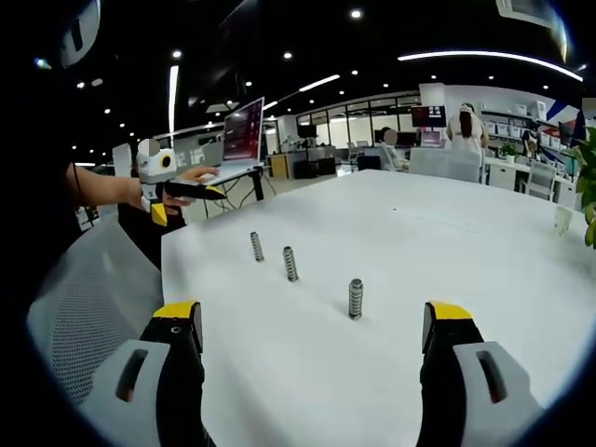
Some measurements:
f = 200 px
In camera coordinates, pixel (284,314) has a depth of 9.2 in.
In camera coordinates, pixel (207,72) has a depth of 103.0 in.
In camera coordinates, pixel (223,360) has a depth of 6.5 in.
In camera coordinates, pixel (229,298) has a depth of 10.6 in.
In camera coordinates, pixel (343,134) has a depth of 230.5 in.
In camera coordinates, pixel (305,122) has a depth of 231.5 in.
